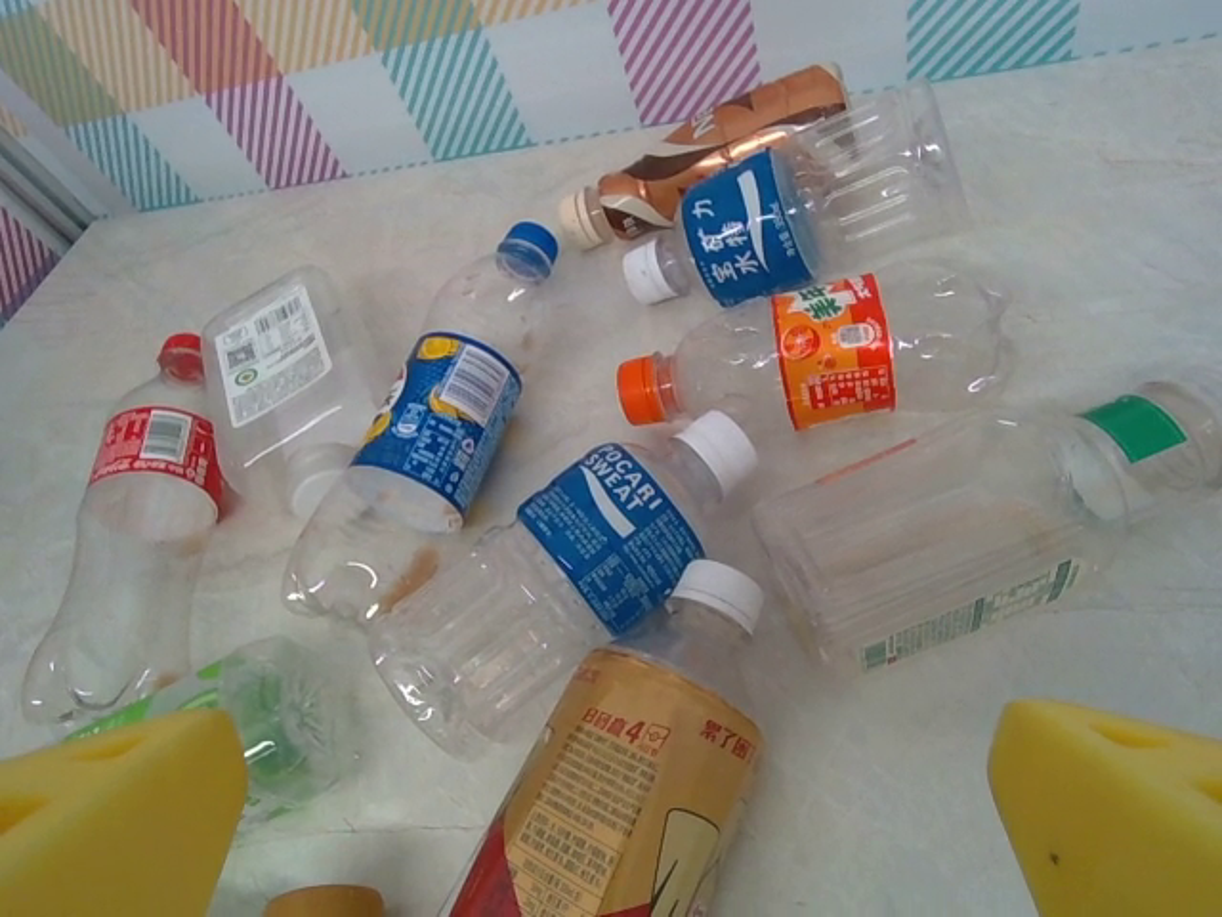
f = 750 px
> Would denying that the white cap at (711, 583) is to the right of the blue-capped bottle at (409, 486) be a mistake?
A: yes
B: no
A
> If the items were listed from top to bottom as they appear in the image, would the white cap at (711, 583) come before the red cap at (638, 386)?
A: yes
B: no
B
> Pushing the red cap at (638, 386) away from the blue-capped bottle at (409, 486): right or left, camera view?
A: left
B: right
B
